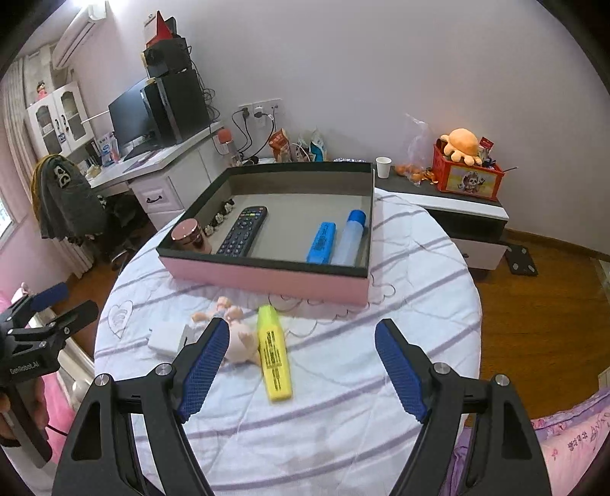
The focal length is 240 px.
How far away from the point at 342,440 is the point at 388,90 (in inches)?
46.96

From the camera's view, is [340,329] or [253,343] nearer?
[253,343]

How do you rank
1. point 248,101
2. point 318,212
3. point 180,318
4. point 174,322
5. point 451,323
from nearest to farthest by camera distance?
point 451,323, point 174,322, point 180,318, point 318,212, point 248,101

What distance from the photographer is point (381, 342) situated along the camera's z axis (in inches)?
4.16

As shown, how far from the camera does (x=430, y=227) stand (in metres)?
0.307

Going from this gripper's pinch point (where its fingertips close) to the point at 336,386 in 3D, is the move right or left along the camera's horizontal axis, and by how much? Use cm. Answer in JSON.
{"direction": "right", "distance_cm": 3.1}

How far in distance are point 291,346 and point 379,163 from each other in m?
0.990

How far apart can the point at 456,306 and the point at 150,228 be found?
6.522 feet

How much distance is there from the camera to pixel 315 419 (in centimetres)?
17.1

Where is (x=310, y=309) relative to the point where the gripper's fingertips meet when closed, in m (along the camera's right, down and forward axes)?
(0.010, 0.016, 0.124)

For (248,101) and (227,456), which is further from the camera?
(248,101)

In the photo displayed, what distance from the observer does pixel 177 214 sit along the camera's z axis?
988mm

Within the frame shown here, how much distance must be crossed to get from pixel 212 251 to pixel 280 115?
1.020m

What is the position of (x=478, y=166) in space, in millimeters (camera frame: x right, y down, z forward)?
(763, -408, 737)

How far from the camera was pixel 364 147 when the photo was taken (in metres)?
1.061

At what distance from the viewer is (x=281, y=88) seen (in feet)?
3.058

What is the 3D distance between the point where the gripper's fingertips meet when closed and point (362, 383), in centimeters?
10.8

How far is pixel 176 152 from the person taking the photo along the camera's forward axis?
0.852 metres

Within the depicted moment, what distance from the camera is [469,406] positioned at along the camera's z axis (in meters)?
0.056

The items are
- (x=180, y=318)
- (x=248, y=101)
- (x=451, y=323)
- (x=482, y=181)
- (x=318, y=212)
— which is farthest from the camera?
(x=248, y=101)

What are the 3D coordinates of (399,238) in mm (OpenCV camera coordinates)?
(134, -32, 302)

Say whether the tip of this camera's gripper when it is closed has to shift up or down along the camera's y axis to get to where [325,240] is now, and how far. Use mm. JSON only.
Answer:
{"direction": "up", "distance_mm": 64}

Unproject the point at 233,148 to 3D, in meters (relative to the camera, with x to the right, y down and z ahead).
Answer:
(-0.354, -0.589, 1.099)

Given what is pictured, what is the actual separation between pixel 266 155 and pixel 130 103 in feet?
3.242

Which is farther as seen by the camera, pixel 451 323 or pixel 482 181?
pixel 482 181

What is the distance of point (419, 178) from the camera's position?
95.4 centimetres

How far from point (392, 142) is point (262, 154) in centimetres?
71.0
